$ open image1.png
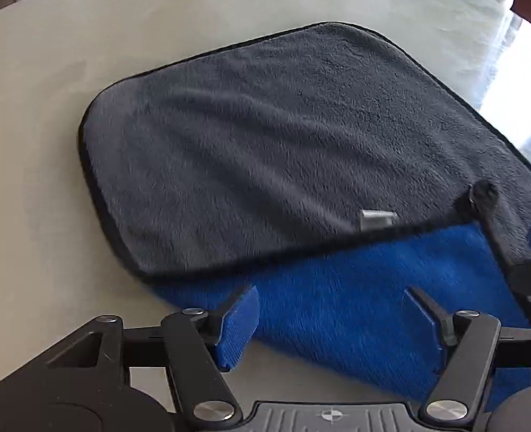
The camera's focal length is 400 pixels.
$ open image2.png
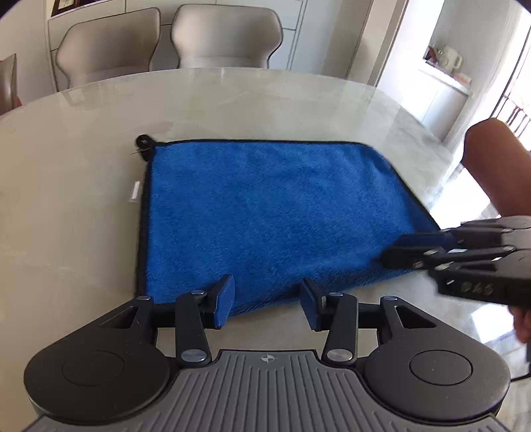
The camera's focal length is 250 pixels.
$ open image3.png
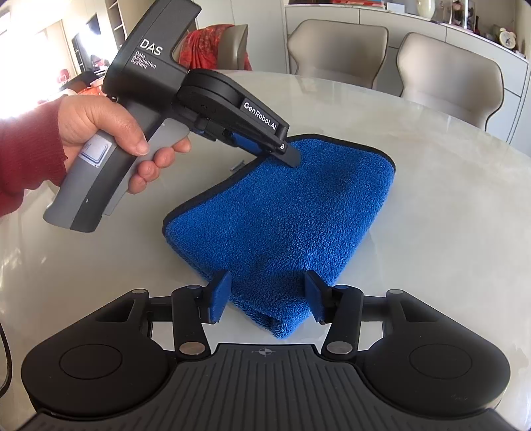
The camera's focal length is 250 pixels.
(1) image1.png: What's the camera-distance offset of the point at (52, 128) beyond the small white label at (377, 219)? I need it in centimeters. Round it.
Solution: 5 centimeters
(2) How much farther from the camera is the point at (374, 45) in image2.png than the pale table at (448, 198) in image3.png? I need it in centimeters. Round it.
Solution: 79 centimeters
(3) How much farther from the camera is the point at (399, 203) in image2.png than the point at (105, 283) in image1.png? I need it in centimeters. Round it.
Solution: 4 centimeters
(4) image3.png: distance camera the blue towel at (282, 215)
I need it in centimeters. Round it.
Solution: 20 centimeters
